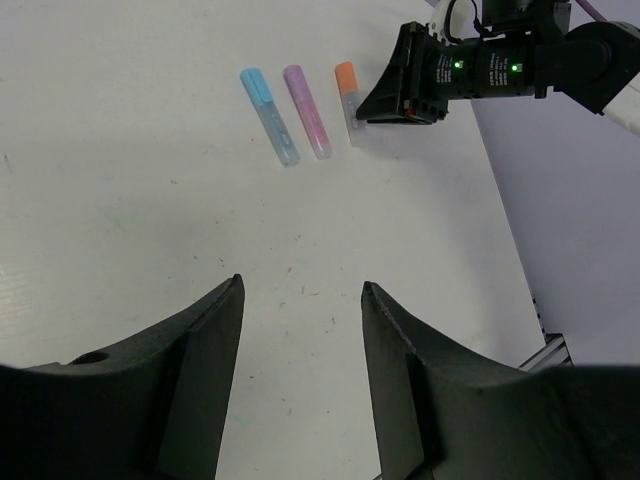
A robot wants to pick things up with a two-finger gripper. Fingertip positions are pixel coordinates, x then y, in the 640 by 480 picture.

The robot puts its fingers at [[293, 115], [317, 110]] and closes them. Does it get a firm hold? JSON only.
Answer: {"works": true}

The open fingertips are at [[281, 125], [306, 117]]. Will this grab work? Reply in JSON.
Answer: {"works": false, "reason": "finger_hits_object"}

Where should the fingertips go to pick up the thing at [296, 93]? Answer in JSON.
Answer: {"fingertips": [[286, 107], [324, 120]]}

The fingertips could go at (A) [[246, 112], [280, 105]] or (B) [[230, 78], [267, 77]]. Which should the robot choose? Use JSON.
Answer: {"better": "A", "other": "off_balance"}

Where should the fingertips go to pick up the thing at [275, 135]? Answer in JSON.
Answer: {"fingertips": [[255, 122], [282, 114]]}

